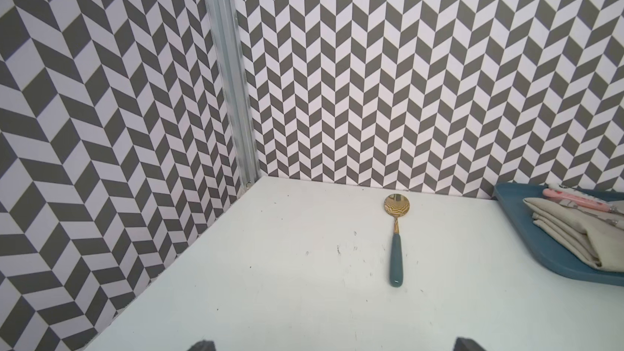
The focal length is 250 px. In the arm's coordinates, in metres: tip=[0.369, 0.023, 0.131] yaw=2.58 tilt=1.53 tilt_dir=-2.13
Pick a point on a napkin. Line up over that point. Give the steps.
Napkin: at (576, 228)
Spot straight below the gripper: below the picture
Gap right in the picture ≈ 0.327 m
Gap up in the picture ≈ 0.206 m
Picture right, in the arm's axes = (cos(yaw), sin(yaw)) = (cos(2.58), sin(2.58)) = (-0.846, 0.533)
Picture up, in the arm's axes = (-sin(yaw), cos(yaw)) = (-0.533, -0.846)
Move = gap right × picture right + gap up × picture up = 0.327 × (-0.846, 0.533) + 0.206 × (-0.533, -0.846) = (-0.386, 0.000) m
Goal = tip + move = (0.369, 0.023) + (-0.386, 0.000) = (-0.017, 0.023) m
Length of the move = √((-0.386)² + 0.000²) = 0.386 m
Lined up to begin with (within 0.02 m)? 0.386 ≥ 0.02, so no
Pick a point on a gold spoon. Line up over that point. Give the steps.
Gold spoon: at (396, 245)
Spot straight below the gripper: below the picture
Gap right in the picture ≈ 0.098 m
Gap up in the picture ≈ 0.197 m
Picture right, in the arm's axes = (cos(yaw), sin(yaw)) = (cos(2.58), sin(2.58)) = (-0.846, 0.533)
Picture up, in the arm's axes = (-sin(yaw), cos(yaw)) = (-0.533, -0.846)
Move = gap right × picture right + gap up × picture up = 0.098 × (-0.846, 0.533) + 0.197 × (-0.533, -0.846) = (-0.188, -0.114) m
Goal = tip + move = (0.369, 0.023) + (-0.188, -0.114) = (0.181, -0.091) m
Length of the move = √((-0.188)² + (-0.114)²) = 0.220 m
Lined up to begin with (within 0.02 m)? 0.220 ≥ 0.02, so no
